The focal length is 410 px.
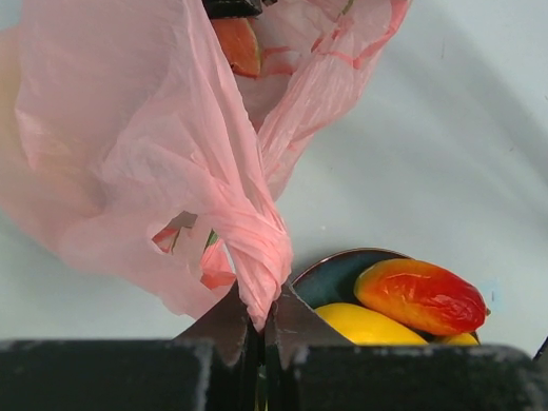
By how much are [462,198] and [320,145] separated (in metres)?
0.17

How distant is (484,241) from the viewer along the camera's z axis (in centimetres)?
42.9

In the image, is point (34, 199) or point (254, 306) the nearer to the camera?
point (254, 306)

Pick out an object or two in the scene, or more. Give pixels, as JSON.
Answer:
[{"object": "plastic bag", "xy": [116, 123]}]

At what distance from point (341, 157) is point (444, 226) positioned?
12.8 cm

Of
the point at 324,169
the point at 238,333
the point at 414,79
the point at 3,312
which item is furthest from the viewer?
the point at 414,79

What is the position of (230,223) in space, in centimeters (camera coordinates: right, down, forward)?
(-1.2, 0.5, 11.7)

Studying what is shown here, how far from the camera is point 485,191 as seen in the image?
448mm

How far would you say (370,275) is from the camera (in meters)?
0.33

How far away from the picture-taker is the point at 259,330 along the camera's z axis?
0.296 feet

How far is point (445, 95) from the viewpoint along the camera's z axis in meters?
0.47

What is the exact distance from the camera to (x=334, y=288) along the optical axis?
0.34 meters

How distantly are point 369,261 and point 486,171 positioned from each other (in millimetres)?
203

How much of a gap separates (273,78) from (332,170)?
0.345ft

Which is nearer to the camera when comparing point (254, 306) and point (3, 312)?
point (254, 306)

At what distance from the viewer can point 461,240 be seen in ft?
1.38

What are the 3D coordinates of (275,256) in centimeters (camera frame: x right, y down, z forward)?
(0.0, 1.4, 11.4)

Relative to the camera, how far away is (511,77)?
0.51 m
